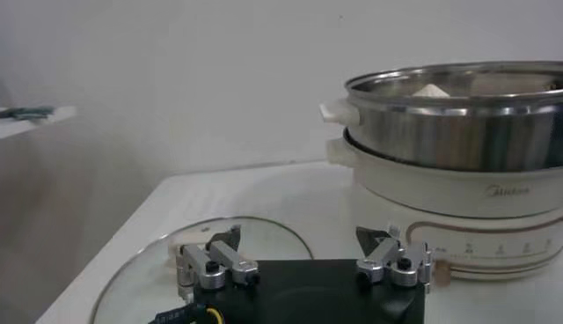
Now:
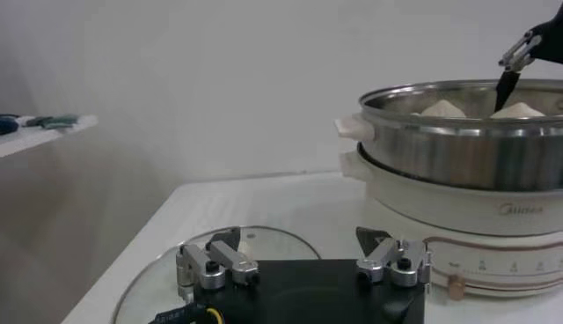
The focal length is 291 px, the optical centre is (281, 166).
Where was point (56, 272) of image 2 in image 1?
[41, 269]
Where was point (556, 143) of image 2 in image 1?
[543, 120]
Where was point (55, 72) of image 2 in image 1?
[29, 61]
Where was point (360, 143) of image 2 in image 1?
[346, 129]
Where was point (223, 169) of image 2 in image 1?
[210, 160]
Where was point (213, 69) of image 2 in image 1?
[196, 56]
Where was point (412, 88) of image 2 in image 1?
[398, 73]
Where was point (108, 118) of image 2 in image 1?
[88, 109]
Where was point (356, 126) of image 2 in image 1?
[341, 110]
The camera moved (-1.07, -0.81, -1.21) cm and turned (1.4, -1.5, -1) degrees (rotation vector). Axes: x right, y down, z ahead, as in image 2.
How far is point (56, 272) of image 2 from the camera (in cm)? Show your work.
In image 1: (41, 269)
Lens distortion: small
Corrected for the turn = (41, 269) rotated by (-1.4, 1.5, 1) degrees = (50, 271)
Parallax in x = 50 - 56 = -6 px, too small to triangulate
Depth ~ 91.2 cm
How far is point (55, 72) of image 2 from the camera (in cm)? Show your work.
In image 1: (29, 61)
Lens distortion: small
Corrected for the turn = (29, 61) rotated by (-1.4, 1.5, 1) degrees = (46, 67)
Parallax in x = 46 - 55 = -9 px, too small to triangulate
Depth ~ 68.5 cm
